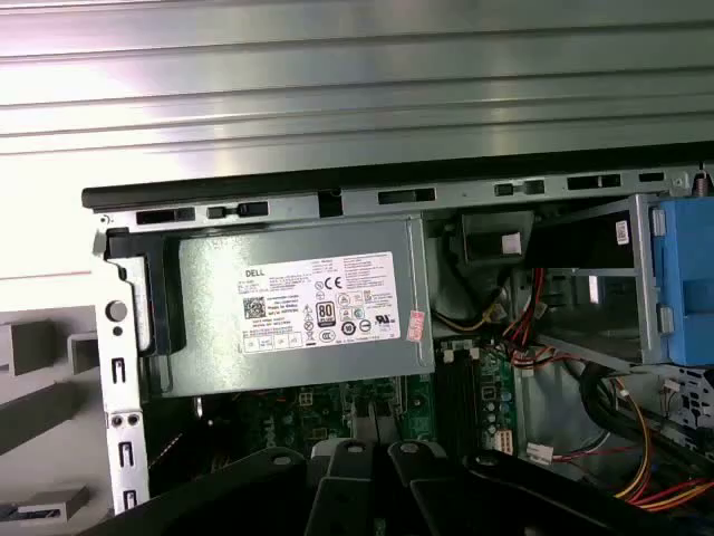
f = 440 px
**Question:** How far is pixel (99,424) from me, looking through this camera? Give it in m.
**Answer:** 0.362

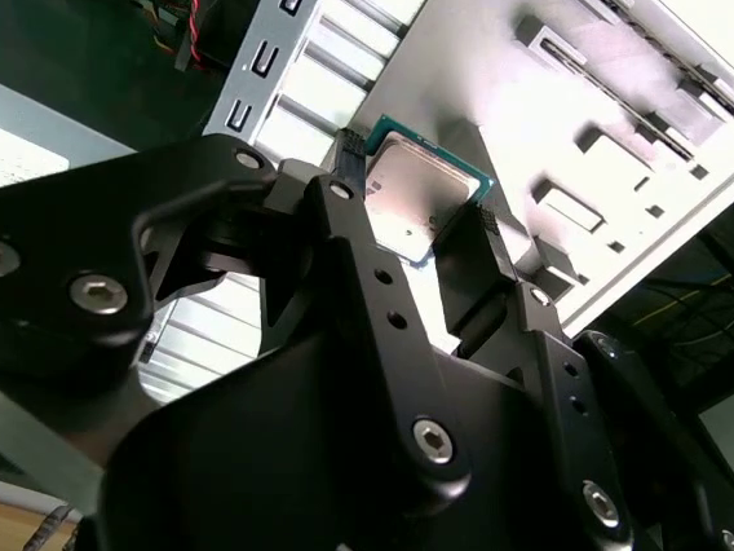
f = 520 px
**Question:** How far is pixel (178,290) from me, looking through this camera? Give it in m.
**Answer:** 0.103

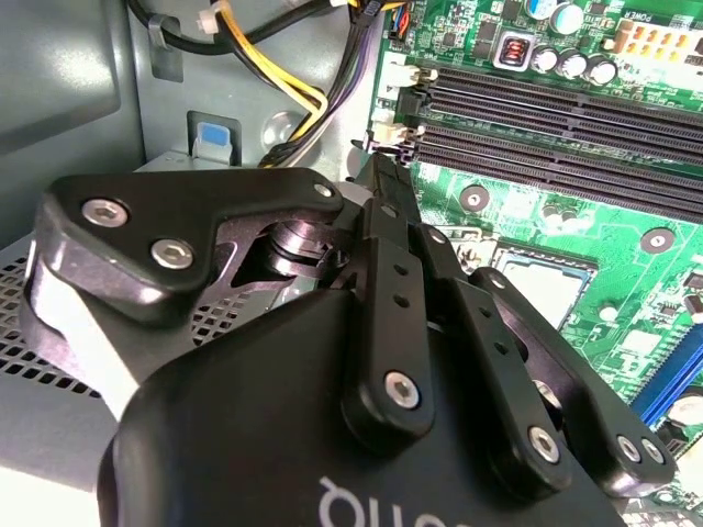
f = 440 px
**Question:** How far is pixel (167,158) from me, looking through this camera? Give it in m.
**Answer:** 0.204

